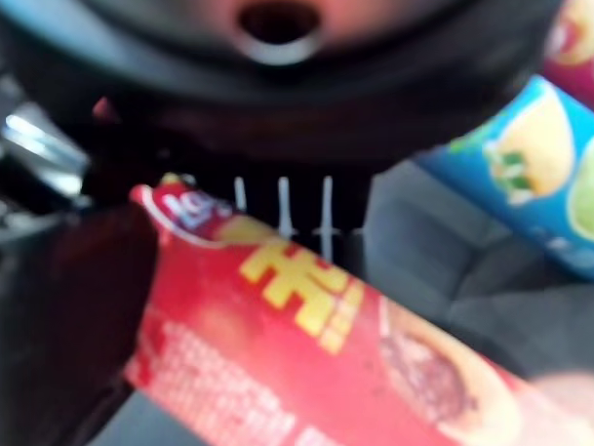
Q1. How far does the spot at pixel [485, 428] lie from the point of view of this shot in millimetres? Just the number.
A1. 74

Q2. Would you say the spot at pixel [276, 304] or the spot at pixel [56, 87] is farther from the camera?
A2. spot at pixel [276, 304]

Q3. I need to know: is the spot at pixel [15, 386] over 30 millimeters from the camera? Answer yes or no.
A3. yes

